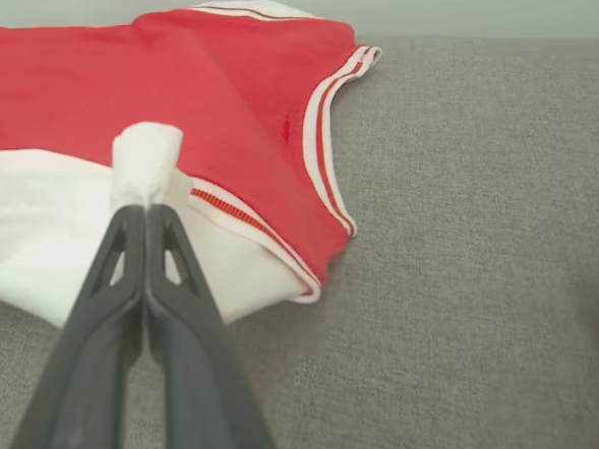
[request] please estimate depth for point (86, 100)
(in metres) Use a full sentence.
[reply] From the viewpoint of this photo, point (86, 100) is 0.282 m away.
[request] What is the distance between the camera and point (470, 324) (metres)? Use a full sentence.
[reply] From where the picture was taken, point (470, 324) is about 0.202 m away.
[request] Not the pixel distance, the real one: how far is point (353, 88) from point (86, 100) (metres)? Use a full sentence.
[reply] Point (353, 88) and point (86, 100) sit about 0.161 m from each other.
[request] If I'm looking through this camera, how far away is point (532, 8) (metres)? Use a full sentence.
[reply] The depth at point (532, 8) is 0.468 m.
[request] Can you tell how far point (422, 442) is from the camera (metres)? Use a full sentence.
[reply] The estimated depth of point (422, 442) from the camera is 0.176 m.
[request] What's the range from the camera to point (511, 424) (metres)? Use a full sentence.
[reply] From where the picture was taken, point (511, 424) is about 0.182 m away.
